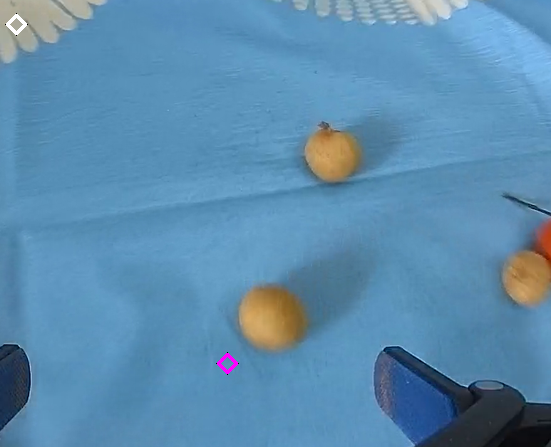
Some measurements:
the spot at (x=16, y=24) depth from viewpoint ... 11 inches
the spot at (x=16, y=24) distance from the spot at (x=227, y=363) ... 10 inches
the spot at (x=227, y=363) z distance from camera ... 8 inches
